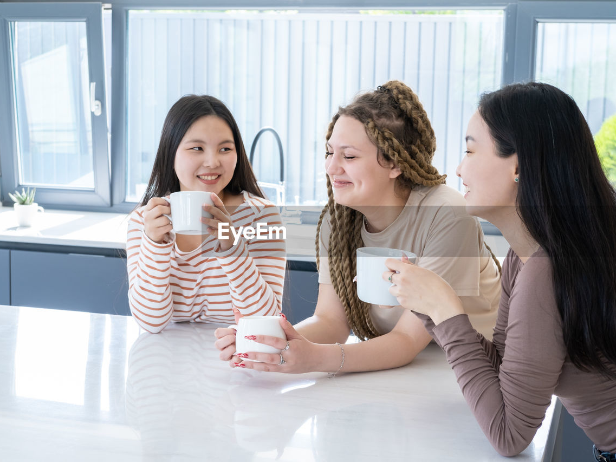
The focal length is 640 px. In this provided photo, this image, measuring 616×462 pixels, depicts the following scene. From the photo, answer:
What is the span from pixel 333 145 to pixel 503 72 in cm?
178

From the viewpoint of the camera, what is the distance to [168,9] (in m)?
3.24

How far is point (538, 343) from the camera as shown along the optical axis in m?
0.89

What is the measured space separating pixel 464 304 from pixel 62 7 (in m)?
2.74

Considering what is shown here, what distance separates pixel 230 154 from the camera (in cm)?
169

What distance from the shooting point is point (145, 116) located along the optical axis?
336cm

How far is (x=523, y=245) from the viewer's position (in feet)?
3.56

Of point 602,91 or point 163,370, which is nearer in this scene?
point 163,370

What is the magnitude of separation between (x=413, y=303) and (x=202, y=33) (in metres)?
2.59

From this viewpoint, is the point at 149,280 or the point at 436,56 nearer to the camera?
the point at 149,280

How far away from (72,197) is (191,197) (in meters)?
2.45

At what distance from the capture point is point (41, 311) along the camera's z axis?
1524 mm

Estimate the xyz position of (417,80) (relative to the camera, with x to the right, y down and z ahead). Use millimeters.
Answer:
(530, -730, 3088)

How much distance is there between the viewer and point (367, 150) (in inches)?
56.0

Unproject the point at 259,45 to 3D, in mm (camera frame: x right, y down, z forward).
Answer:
(-245, -933, 3196)

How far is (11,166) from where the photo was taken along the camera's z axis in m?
3.48

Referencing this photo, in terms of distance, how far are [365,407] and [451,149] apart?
2.31m

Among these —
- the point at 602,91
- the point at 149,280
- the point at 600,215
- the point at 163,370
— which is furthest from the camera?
the point at 602,91

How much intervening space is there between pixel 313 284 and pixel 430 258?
113cm

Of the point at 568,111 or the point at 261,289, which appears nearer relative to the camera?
the point at 568,111

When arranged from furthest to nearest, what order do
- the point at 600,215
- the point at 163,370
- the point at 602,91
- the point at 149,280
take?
the point at 602,91 > the point at 149,280 > the point at 163,370 > the point at 600,215

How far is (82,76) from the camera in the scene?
336 cm

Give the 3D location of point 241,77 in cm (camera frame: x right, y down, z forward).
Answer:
(-34, -78, 324)
